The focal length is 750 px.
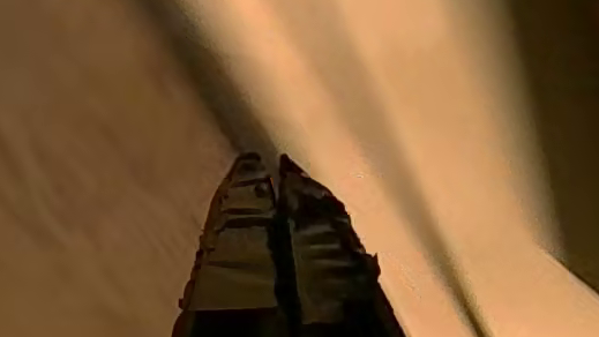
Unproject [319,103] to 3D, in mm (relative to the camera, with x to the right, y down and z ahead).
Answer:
(4, -17, 199)

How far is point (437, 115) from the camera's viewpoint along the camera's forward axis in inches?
8.26

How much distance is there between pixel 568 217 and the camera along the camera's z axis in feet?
0.77

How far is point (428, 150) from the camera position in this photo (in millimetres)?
213

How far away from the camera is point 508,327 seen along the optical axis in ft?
0.80

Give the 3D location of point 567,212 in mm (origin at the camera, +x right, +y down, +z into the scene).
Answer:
(79, 14, 233)

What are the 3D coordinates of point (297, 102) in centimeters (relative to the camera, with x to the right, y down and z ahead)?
(-0.1, -1.7, 19.7)

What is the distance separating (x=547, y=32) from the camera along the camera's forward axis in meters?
0.20

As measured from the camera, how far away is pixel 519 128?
217mm

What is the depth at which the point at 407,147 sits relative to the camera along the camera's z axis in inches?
8.31

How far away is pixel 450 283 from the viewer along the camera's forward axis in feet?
0.76

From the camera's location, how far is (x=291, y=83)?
0.642 feet
